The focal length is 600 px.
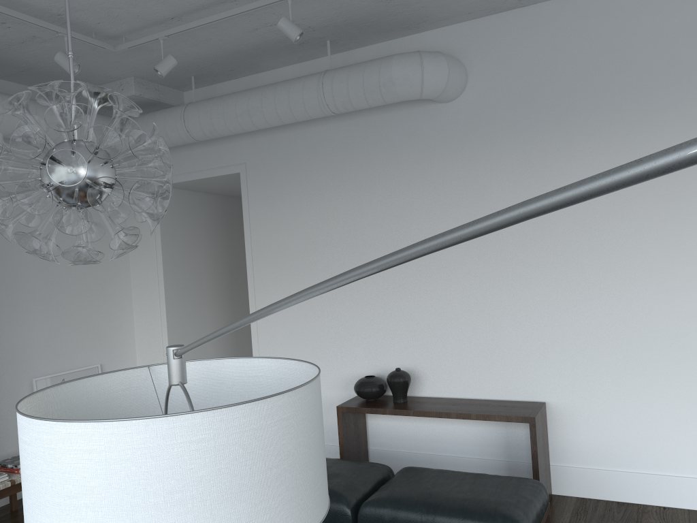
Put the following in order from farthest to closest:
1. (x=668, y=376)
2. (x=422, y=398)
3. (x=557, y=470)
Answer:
(x=422, y=398) > (x=557, y=470) > (x=668, y=376)

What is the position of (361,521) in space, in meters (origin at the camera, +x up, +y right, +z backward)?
(-1.28, 0.06, -2.96)

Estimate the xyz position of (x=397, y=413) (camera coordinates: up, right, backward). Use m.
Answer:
(-1.01, 0.33, -4.03)

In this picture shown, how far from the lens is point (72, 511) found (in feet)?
2.33

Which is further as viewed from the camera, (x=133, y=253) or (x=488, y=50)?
(x=133, y=253)

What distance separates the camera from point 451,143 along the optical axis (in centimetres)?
424

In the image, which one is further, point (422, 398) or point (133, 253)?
point (133, 253)

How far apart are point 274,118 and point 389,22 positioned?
107 centimetres

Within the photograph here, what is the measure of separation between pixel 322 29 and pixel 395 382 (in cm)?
247

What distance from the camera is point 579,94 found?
3847 millimetres

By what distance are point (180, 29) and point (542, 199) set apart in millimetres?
3949

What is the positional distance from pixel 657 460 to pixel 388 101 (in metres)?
2.85

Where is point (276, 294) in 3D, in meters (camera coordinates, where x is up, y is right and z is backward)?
(-0.27, -0.59, -4.96)

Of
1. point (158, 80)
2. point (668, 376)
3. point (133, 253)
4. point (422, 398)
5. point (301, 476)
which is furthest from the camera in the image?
point (133, 253)

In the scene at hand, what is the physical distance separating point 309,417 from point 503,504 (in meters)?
2.27

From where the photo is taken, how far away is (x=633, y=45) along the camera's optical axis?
3.70m

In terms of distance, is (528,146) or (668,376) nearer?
(668,376)

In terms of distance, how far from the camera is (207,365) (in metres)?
1.13

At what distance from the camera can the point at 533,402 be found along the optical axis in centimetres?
398

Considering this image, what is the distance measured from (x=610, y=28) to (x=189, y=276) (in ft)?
13.5

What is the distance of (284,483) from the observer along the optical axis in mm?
778

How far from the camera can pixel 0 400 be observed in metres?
4.52

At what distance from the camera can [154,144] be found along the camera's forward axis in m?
1.90
